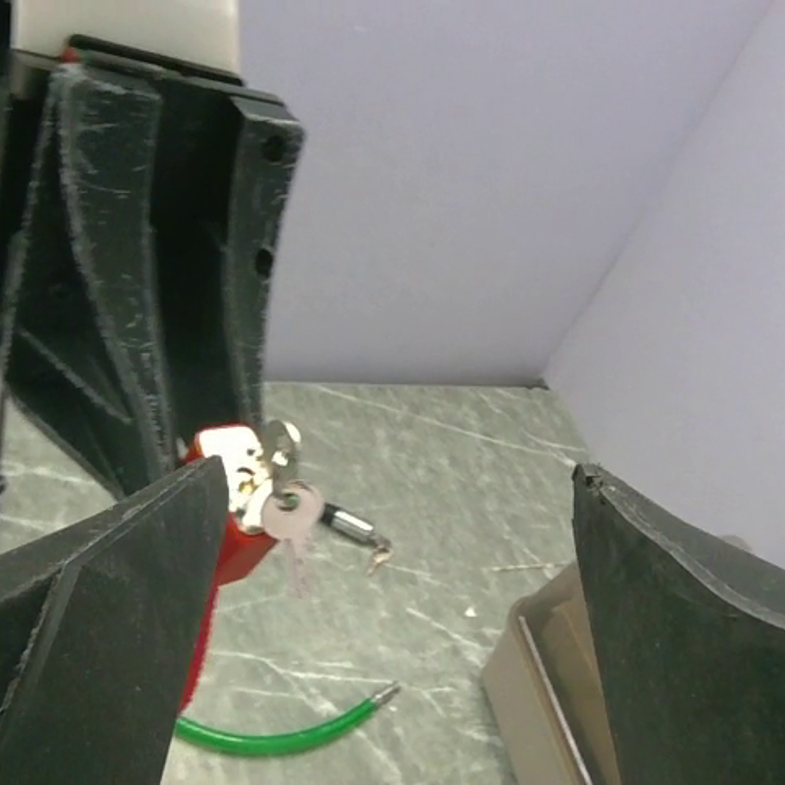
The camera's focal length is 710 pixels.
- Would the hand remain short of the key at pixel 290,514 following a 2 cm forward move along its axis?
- no
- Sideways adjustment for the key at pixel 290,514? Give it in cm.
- Maybe 2.8 cm left.
